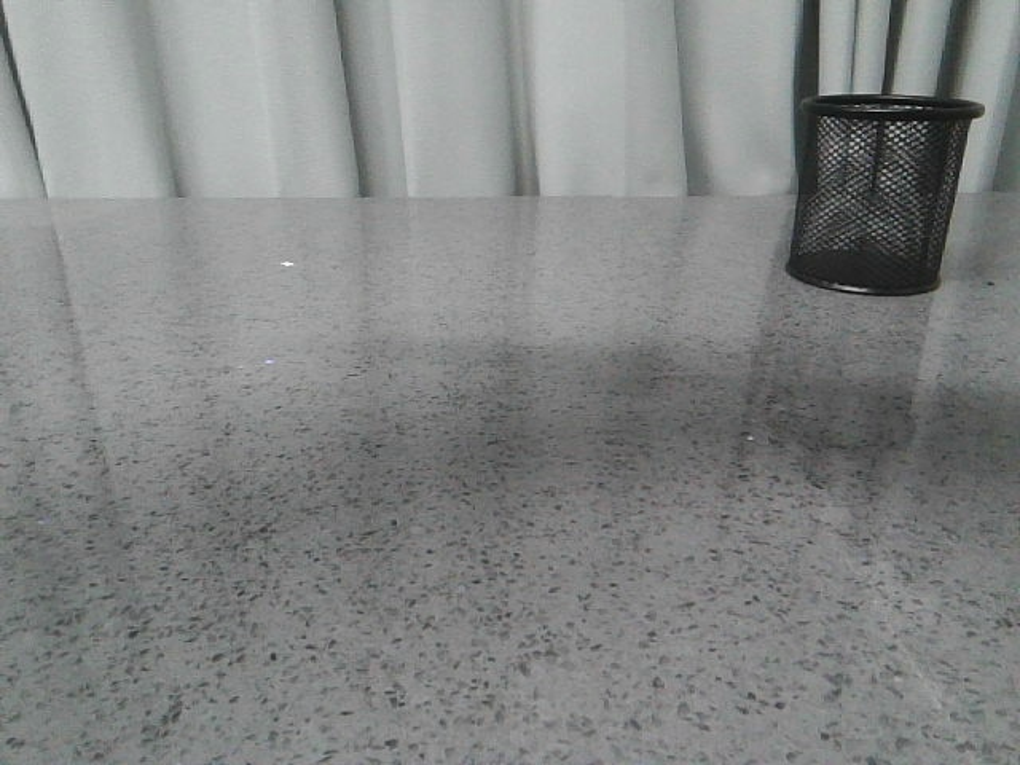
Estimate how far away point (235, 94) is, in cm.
68.5
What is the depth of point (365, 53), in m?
0.68
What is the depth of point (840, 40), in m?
0.64
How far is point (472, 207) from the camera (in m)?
0.68
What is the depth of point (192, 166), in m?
0.71
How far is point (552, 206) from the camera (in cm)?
68.4
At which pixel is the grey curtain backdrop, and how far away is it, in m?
(273, 98), 0.640 m
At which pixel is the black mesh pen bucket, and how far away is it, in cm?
(878, 223), 40.9 cm
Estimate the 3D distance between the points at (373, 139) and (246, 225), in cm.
14.2
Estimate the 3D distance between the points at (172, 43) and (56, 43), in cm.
8.9
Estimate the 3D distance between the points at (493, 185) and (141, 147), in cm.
29.6
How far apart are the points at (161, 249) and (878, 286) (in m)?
0.58
